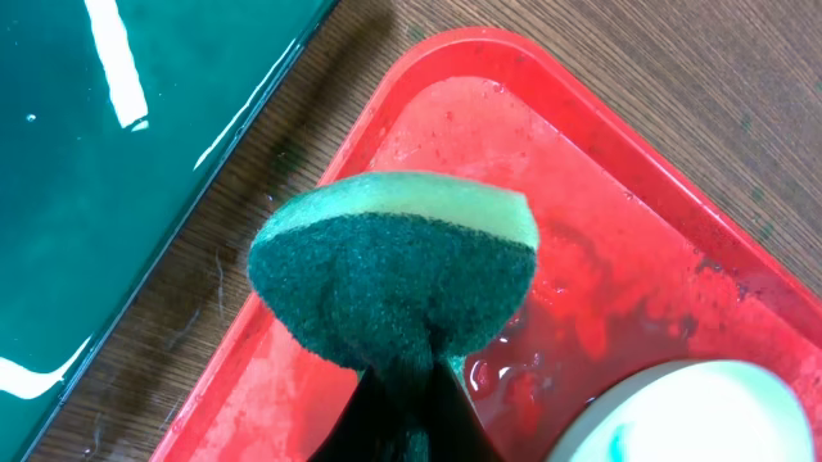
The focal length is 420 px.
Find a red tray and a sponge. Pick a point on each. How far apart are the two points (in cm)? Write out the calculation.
Red tray: at (660, 286), depth ~ 21.3 cm
Sponge: at (392, 257), depth ~ 7.3 cm
Difference in the image plane ~ 13.3 cm
Depth difference = 21.3 - 7.3 = 14.0 cm
Distance = sqrt(difference in the image plane**2 + depth difference**2) = sqrt(13.3**2 + 14.0**2) = 19.3 cm
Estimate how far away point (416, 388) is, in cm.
7.6
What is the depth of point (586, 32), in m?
0.186
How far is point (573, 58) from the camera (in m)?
0.186
